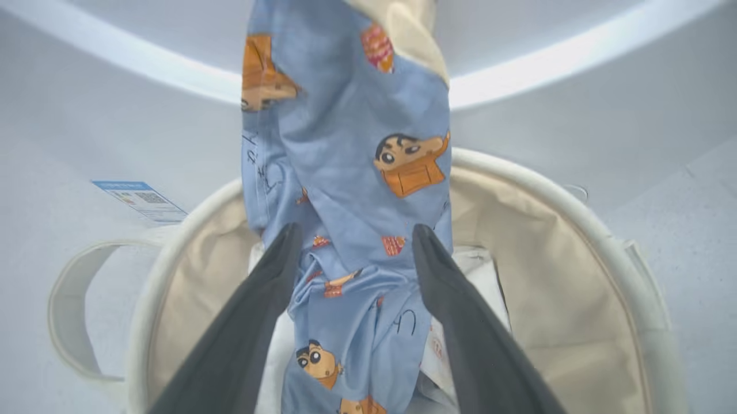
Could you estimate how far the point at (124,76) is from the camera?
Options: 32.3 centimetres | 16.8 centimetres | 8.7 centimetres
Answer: 16.8 centimetres
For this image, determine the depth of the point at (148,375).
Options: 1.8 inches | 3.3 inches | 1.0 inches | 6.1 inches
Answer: 6.1 inches
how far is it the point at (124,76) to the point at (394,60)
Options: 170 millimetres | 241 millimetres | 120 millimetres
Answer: 170 millimetres
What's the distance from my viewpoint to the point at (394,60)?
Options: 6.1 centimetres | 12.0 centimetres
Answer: 12.0 centimetres
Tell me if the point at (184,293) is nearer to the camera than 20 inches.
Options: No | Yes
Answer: Yes
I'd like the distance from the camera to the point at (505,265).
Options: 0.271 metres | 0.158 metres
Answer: 0.271 metres
